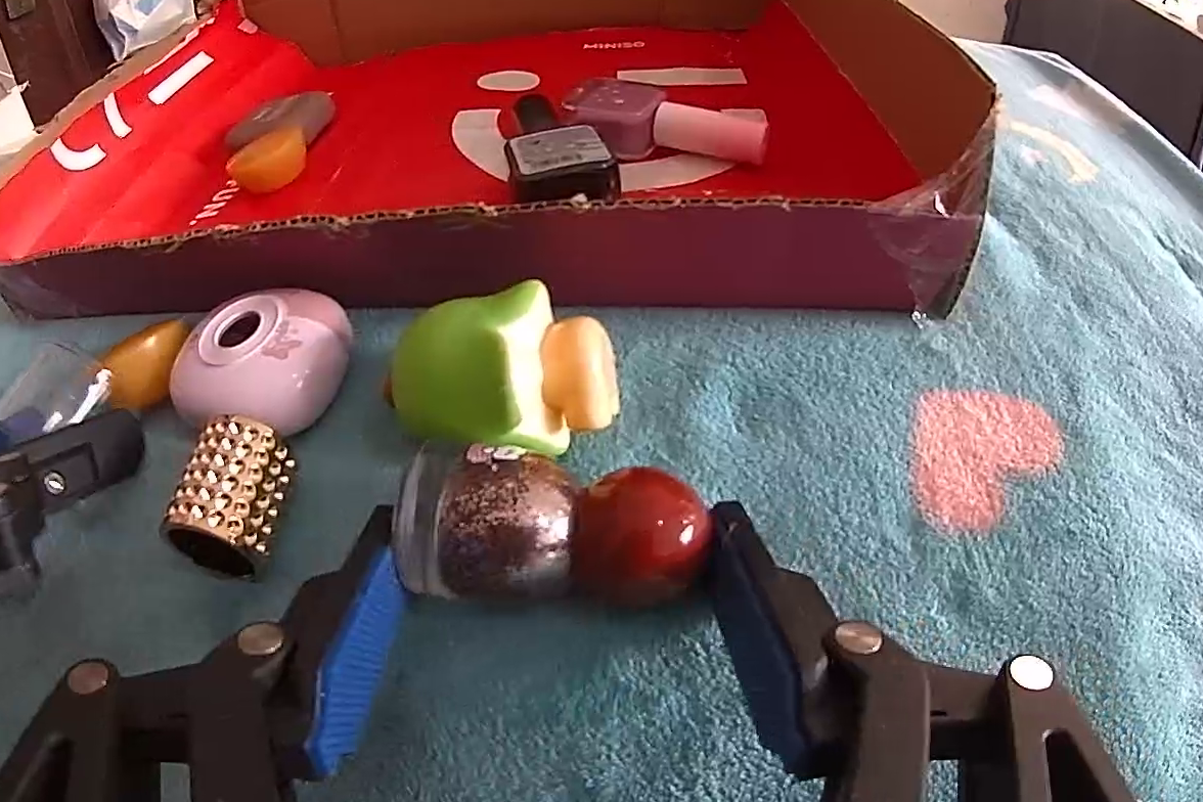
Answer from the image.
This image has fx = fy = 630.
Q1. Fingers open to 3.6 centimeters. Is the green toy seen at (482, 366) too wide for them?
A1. Yes

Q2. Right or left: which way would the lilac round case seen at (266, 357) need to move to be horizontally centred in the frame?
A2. right

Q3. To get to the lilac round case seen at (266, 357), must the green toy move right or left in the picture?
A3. left

